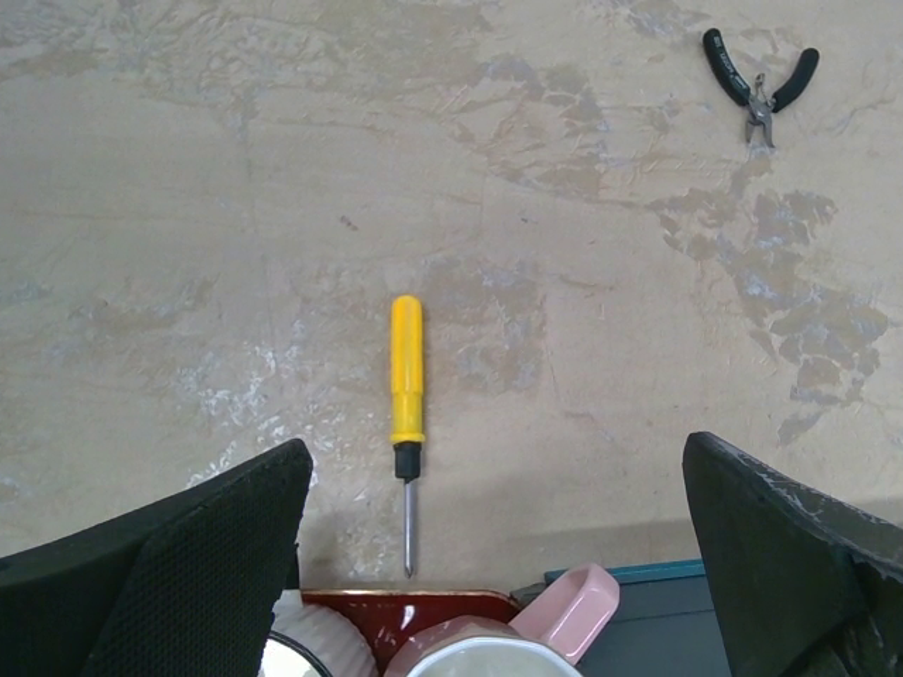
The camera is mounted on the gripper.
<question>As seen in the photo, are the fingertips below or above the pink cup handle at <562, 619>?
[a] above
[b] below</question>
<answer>a</answer>
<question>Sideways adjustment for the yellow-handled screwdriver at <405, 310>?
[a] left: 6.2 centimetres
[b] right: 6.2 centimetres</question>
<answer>a</answer>
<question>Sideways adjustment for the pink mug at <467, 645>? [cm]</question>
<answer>left: 1.4 centimetres</answer>
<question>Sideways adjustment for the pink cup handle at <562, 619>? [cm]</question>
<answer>right: 1.9 centimetres</answer>
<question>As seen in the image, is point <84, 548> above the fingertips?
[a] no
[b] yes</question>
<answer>a</answer>
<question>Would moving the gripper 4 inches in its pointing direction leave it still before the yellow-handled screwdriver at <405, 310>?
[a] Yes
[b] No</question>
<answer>a</answer>
